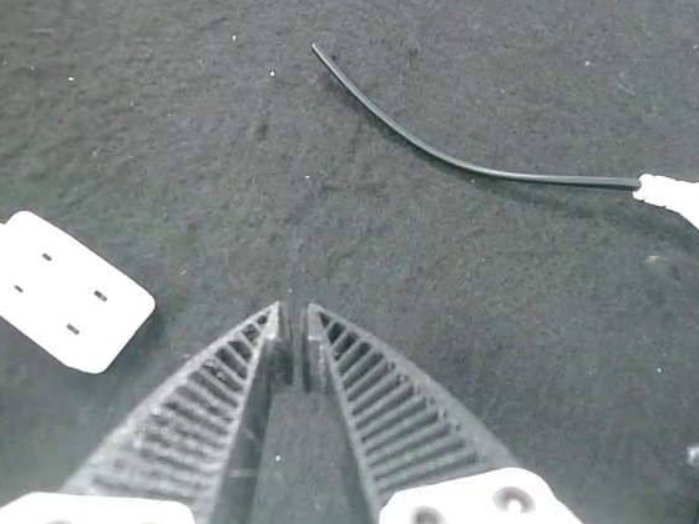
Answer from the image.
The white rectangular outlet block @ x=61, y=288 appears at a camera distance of 16.3 centimeters.
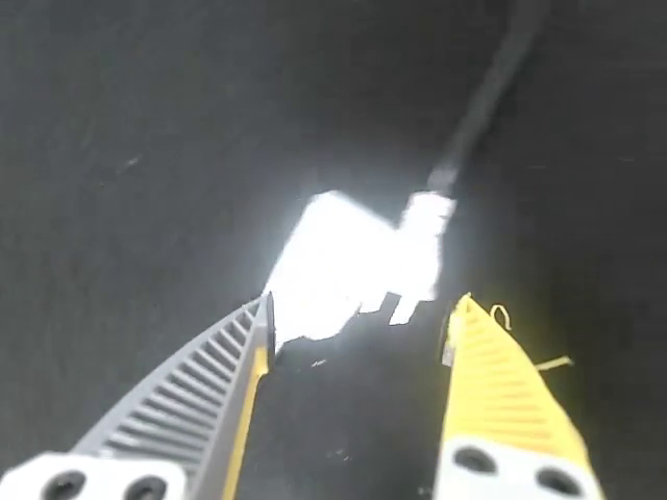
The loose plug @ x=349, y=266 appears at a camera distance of 18.7 centimeters.
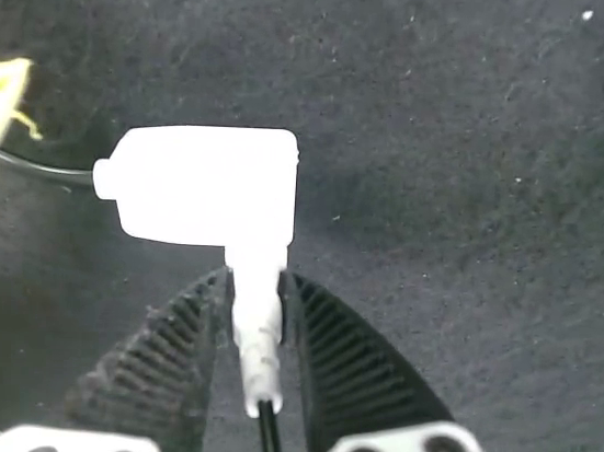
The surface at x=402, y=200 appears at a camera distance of 14.8 centimeters.
